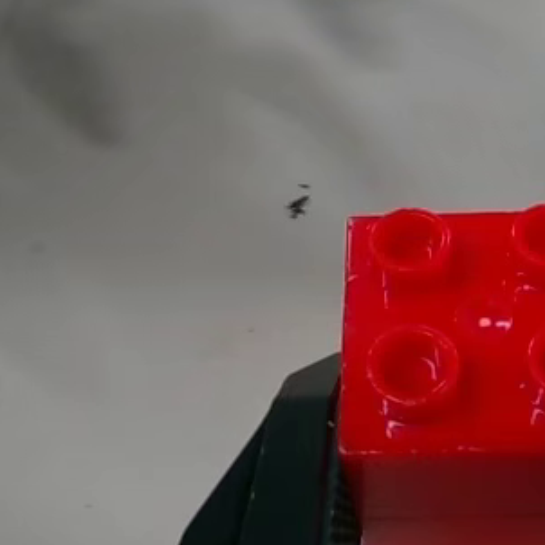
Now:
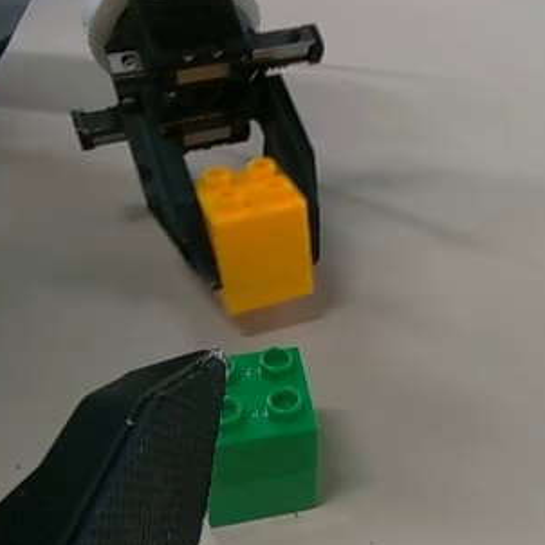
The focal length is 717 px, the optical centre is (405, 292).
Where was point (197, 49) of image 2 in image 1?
out of view
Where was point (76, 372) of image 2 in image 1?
[109, 136]
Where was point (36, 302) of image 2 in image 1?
[73, 57]
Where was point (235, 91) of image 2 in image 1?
out of view
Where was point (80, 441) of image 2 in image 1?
on the gripper
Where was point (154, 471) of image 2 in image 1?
on the gripper
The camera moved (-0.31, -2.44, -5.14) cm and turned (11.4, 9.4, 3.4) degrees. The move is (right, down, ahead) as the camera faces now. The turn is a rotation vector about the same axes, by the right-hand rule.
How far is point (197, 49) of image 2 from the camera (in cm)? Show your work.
In image 1: out of view, so can't triangulate
Depth by eye ≈ 23.1 cm
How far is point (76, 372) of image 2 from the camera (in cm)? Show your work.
In image 1: (109, 136)
Lens distortion: small
With the camera's turn undone = (109, 136) rotated by (-11.4, -9.4, -3.4) degrees = (-37, 297)
Parallax in x = -37 - 76 = -113 px
Pixels from centre = -37 - 405 = -442 px
Depth = (focal length * move right - pixels from centre * move ahead) / parallax = (717 * (-0.31) - (-442) * (-5.14)) / (-113) = (-222.27 - 2271.88) / (-113) = -2494.15 / (-113) = 22.1 cm
